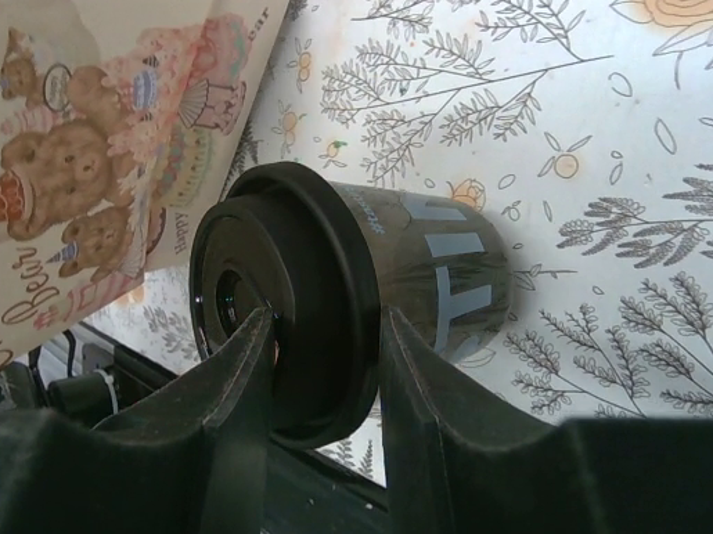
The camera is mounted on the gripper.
> The takeout coffee @ 424,277 — depth (centimetres)?
Approximately 17.6 cm
> how far away is the paper bag @ 43,191 from the camera in this shot
Measure in centimetres.
Approximately 24.3 cm
> Along the viewing direction, how far away is the surface at 683,11 (centimetres)?
Approximately 17.9 cm
> Find which of the surface at 310,137 and the surface at 118,68 lies farther from the camera.
The surface at 310,137
> Could you estimate how far the surface at 651,260 is from the camera (centimetres)?
Approximately 19.3 cm
> From the camera, how far is the surface at 497,208 (centimetres)?
Approximately 23.2 cm
> Is the surface at 233,169 set back farther from the camera than the surface at 583,363? Return a boolean.
True
